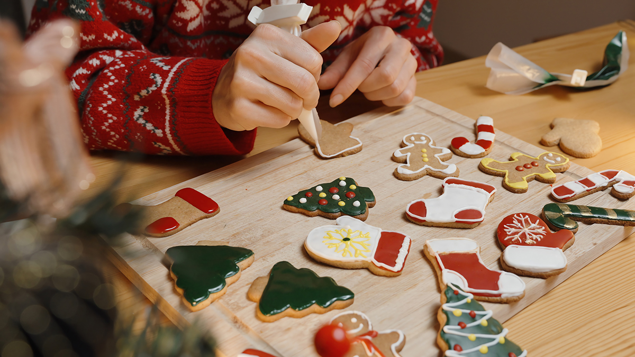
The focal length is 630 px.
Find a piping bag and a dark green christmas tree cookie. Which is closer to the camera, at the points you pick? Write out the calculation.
Piping bag: pixel (538, 78), depth ≈ 77.8 cm
Dark green christmas tree cookie: pixel (296, 293), depth ≈ 45.5 cm
Comparison: 45.5 < 77.8
Closer to the camera: dark green christmas tree cookie
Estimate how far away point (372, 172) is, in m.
0.599
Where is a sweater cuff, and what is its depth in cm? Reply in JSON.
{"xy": [202, 113], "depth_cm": 59.7}
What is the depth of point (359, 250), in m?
0.492
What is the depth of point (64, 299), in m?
0.301
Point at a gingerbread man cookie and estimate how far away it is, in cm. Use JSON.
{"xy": [526, 170], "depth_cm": 59.6}
